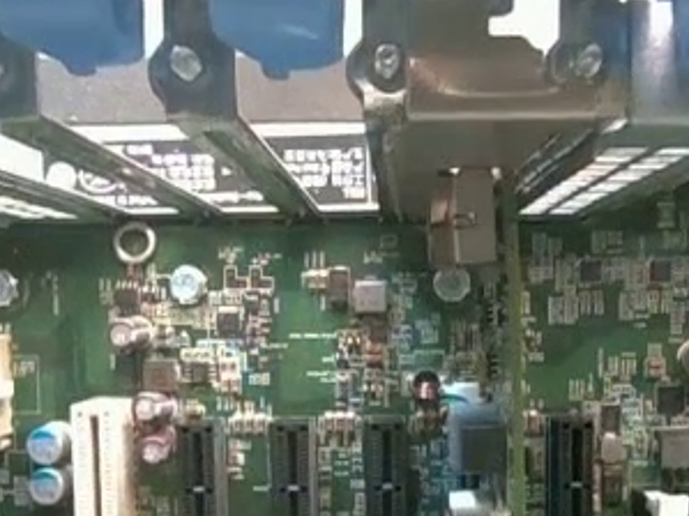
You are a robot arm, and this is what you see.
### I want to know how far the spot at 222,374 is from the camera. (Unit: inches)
8.1

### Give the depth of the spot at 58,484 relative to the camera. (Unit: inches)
7.8

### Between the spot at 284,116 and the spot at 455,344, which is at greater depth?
spot at 455,344

